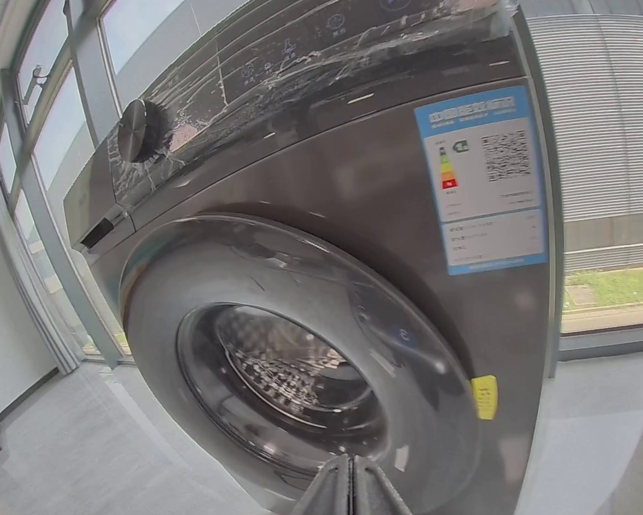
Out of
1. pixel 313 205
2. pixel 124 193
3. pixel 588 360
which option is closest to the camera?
pixel 313 205

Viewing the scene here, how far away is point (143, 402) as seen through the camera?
4.426 ft

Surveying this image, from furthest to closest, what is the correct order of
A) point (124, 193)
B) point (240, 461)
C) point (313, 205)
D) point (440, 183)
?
point (240, 461) → point (124, 193) → point (313, 205) → point (440, 183)

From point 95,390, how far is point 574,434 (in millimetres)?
2797

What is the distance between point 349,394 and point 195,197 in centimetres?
34.3

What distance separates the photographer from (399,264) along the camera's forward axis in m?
0.196

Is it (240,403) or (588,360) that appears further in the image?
(588,360)

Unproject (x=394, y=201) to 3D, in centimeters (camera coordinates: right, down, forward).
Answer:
(4.7, -3.7, 18.2)

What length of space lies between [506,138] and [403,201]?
73 millimetres

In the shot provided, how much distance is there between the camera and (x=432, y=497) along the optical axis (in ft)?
0.905

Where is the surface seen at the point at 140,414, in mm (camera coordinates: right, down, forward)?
(-994, 793, 1227)

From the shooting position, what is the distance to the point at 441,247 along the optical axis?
0.589 feet

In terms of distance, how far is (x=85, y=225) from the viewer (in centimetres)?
34.0

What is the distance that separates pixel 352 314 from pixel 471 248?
10.4 centimetres

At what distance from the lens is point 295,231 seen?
0.212 m

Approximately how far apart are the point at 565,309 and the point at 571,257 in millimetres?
174

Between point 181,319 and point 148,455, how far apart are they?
108.1 cm

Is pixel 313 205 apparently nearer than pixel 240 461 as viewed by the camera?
Yes

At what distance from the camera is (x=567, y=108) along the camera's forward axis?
20.15 inches

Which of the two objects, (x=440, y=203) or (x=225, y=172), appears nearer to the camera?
(x=440, y=203)

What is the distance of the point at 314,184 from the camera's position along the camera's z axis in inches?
7.86

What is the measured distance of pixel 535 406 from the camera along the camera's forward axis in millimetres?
184

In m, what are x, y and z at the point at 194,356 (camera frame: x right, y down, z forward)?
(-0.184, 0.136, 0.372)
